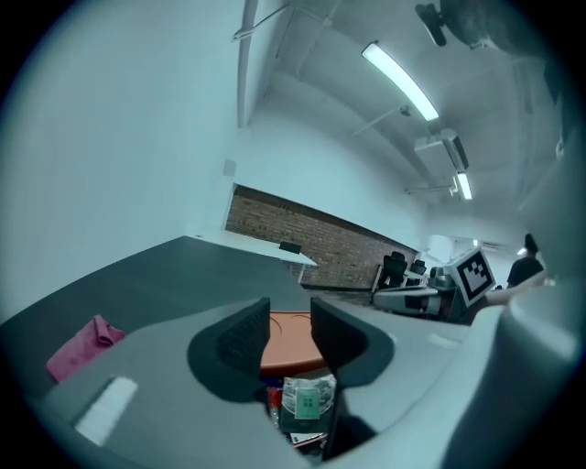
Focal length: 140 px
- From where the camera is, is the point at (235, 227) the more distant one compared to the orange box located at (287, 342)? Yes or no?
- yes
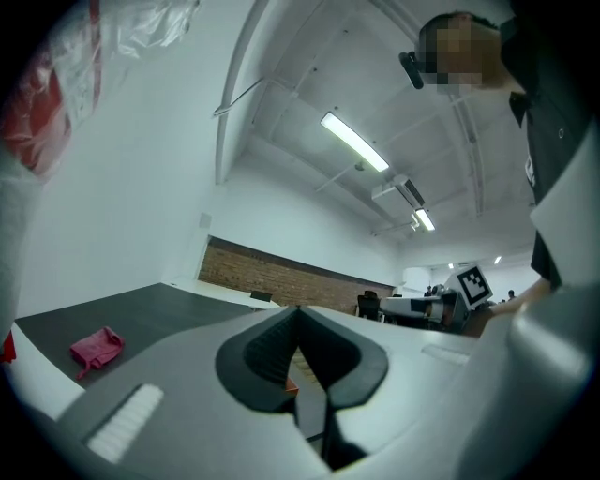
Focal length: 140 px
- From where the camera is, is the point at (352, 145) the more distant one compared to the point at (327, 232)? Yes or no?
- no
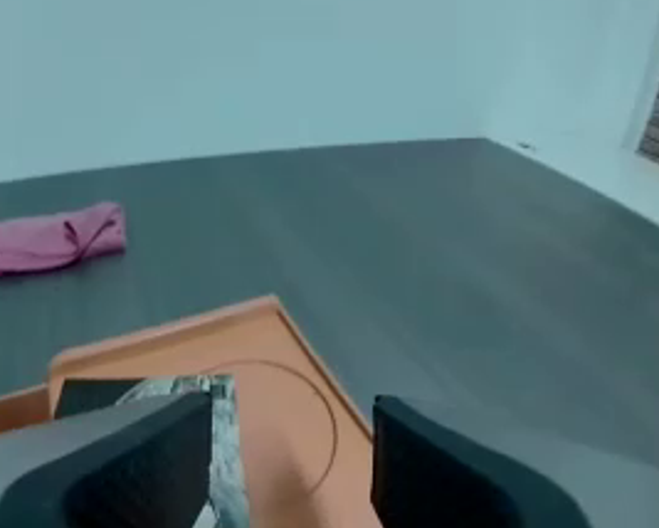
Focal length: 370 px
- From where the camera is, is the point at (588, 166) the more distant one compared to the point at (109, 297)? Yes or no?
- yes
